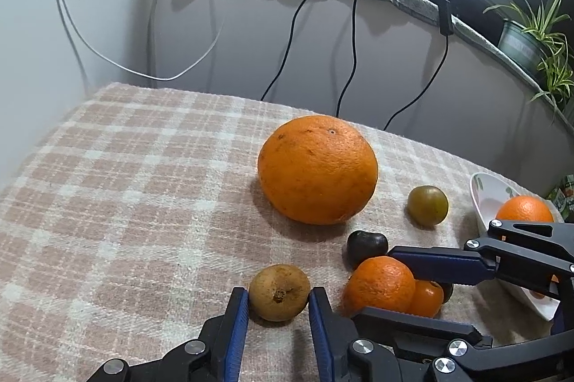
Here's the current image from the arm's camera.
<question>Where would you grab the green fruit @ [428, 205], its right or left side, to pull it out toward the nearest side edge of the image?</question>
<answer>right</answer>
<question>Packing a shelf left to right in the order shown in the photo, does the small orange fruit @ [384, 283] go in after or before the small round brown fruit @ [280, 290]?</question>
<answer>after</answer>
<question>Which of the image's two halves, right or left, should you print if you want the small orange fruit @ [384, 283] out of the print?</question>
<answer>left</answer>
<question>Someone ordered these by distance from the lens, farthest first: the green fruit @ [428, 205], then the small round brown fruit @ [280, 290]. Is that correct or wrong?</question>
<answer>correct</answer>
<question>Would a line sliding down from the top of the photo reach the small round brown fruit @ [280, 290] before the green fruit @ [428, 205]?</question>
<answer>no</answer>
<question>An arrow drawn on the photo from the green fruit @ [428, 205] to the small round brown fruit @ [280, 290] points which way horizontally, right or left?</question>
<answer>left</answer>
